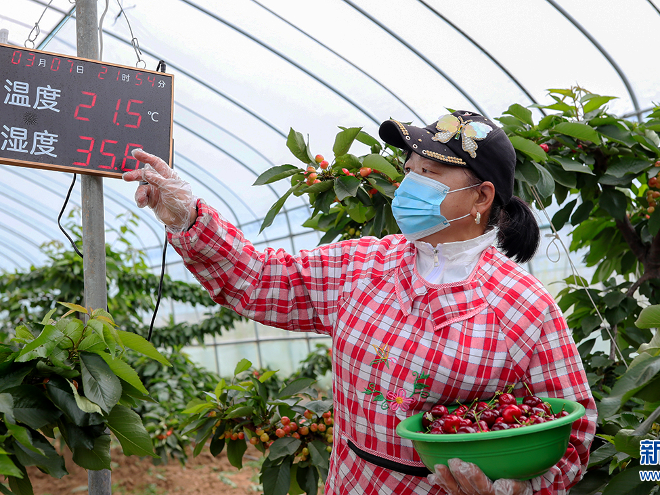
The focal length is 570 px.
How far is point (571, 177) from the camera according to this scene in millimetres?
2032

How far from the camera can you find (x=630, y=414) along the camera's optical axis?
57.2 inches

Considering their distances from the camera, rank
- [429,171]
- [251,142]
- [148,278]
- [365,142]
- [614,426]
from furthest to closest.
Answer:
[251,142]
[148,278]
[365,142]
[614,426]
[429,171]

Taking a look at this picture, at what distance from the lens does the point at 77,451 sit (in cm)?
123

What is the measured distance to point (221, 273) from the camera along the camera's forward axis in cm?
127

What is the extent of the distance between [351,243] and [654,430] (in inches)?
31.9

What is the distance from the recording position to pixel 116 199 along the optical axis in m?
8.18

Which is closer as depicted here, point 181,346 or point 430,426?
point 430,426

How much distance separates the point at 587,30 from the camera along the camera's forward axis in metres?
3.21

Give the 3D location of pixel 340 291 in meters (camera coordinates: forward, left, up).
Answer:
(1.34, -0.02, -0.10)

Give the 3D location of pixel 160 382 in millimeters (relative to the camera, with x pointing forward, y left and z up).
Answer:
(4390, 1292, -1029)

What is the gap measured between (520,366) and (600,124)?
1.24 metres

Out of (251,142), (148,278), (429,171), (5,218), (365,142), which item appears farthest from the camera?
(5,218)

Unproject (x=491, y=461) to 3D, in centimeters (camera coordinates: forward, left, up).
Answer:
(98, -28, -37)

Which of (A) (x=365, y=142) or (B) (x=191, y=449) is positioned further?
(B) (x=191, y=449)

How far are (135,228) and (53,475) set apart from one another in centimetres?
893

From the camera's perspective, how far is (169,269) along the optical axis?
31.1 ft

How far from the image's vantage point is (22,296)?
15.5ft

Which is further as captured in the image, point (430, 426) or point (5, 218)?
point (5, 218)

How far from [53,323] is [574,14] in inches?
122

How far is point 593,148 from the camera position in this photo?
2.10 meters

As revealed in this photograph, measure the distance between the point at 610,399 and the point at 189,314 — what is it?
8556 mm

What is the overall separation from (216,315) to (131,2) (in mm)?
2662
